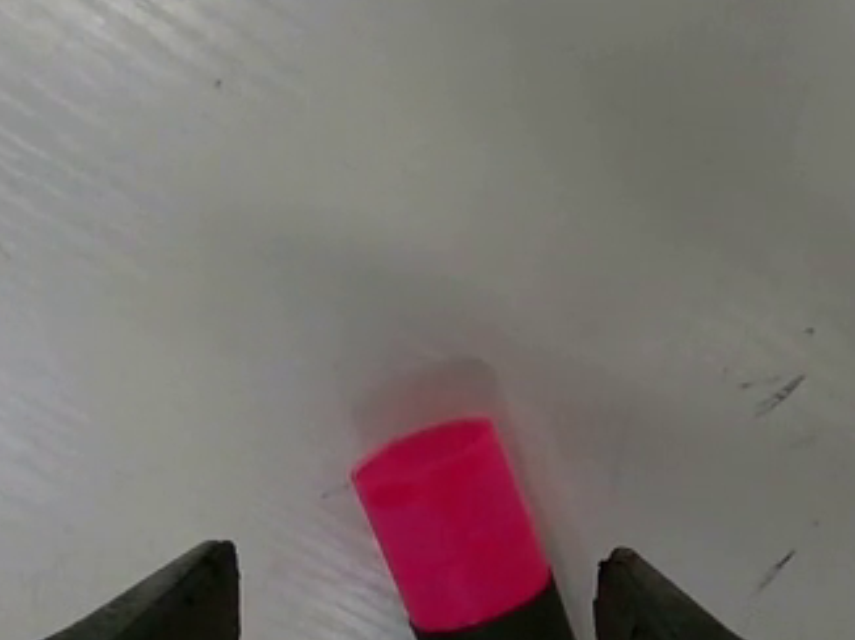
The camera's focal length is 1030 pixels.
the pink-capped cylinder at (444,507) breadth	1.0 inches
